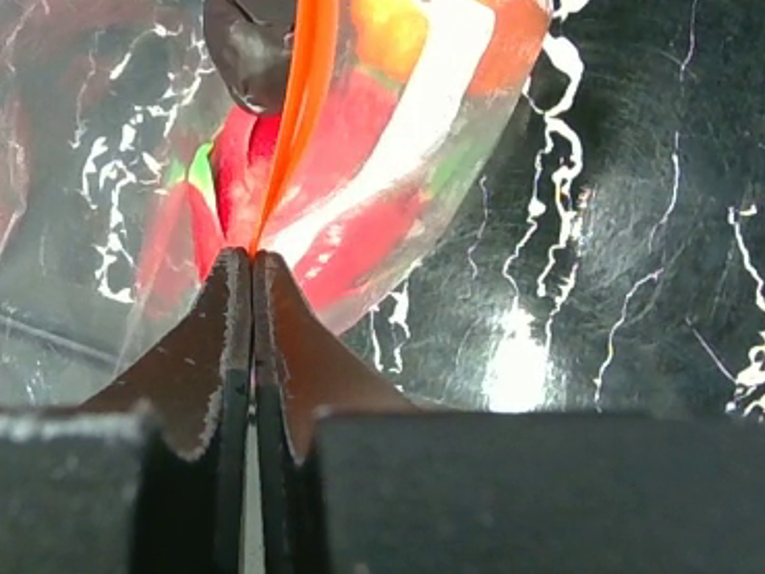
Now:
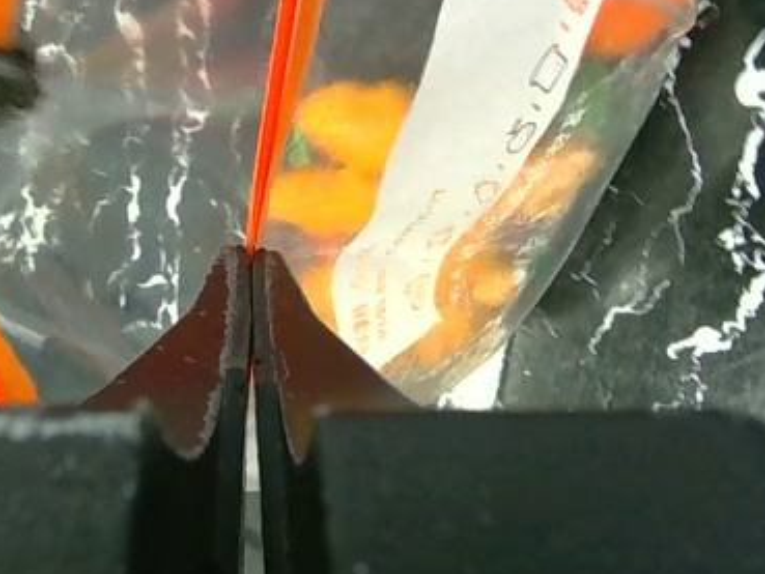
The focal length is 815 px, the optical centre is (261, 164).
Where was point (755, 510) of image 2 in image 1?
on the gripper
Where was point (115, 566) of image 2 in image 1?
on the gripper
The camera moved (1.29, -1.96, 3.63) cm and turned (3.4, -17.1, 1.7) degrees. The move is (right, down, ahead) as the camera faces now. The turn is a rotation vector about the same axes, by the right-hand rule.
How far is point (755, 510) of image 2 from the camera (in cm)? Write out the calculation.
Same point in image 1: it moves with the camera, so can't triangulate
Depth ≈ 3.1 cm
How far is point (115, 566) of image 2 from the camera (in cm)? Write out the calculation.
Same point in image 1: it moves with the camera, so can't triangulate
Depth ≈ 3.2 cm
